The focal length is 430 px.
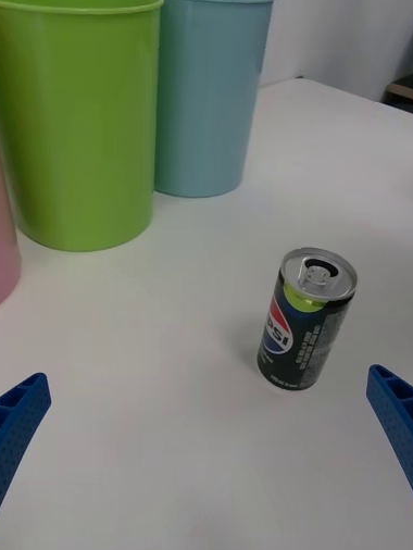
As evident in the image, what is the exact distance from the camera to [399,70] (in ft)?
4.663

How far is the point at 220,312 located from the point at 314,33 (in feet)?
2.727

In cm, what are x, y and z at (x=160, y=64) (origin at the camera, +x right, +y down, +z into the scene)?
(-4.8, -21.9, 43.7)

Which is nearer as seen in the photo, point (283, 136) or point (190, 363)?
point (190, 363)

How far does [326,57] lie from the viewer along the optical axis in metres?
1.027

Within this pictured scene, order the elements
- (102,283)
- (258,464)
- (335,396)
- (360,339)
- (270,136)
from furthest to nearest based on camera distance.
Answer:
(270,136)
(102,283)
(360,339)
(335,396)
(258,464)

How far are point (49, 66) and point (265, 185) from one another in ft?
1.076

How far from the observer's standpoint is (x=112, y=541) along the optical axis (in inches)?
9.74

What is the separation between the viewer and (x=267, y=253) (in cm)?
46.3

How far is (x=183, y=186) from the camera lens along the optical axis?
0.525 metres

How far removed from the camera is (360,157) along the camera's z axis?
67.1cm

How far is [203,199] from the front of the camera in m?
0.536

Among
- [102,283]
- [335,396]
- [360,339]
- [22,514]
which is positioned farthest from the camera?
[102,283]

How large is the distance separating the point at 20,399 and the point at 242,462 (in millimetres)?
190

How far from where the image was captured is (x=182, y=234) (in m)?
0.477

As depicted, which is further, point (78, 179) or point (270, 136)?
point (270, 136)

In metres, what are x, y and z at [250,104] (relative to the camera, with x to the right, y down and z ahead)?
(0.052, -0.200, 0.495)

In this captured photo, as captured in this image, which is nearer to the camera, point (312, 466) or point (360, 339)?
point (312, 466)

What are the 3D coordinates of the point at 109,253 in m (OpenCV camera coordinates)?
(-0.100, -0.022, 0.443)

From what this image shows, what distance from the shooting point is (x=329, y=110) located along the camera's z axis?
0.820m

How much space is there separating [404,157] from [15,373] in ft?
2.126

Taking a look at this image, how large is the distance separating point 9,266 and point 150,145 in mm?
175

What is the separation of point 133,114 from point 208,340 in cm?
20.8
